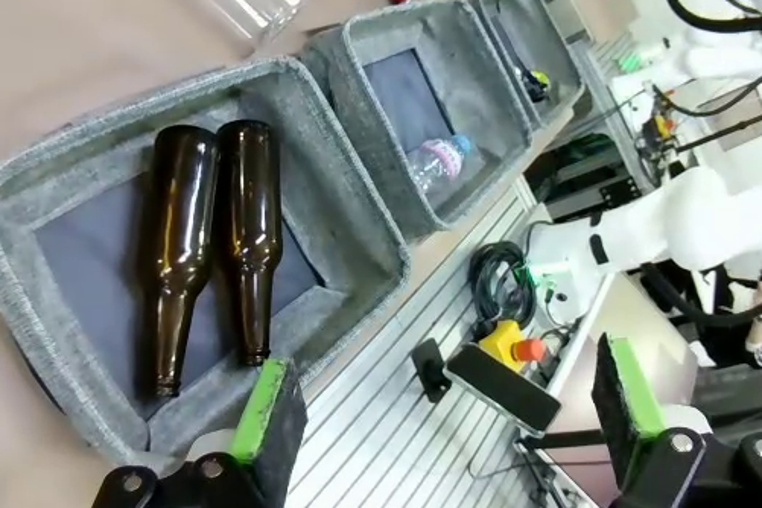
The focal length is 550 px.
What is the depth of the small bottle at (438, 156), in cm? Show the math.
Physical size ≈ 5.3 cm
Edges: (427, 142), (455, 178)
Apparent size = sqrt((455 - 427)^2 + (178 - 142)^2) = 46 px
Distance from the camera = focal length * physical size / apparent size = 550 * 5.3 / 46 = 63.4 cm
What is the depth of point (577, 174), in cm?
269.8
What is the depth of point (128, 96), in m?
0.427
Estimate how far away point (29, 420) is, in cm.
30.9
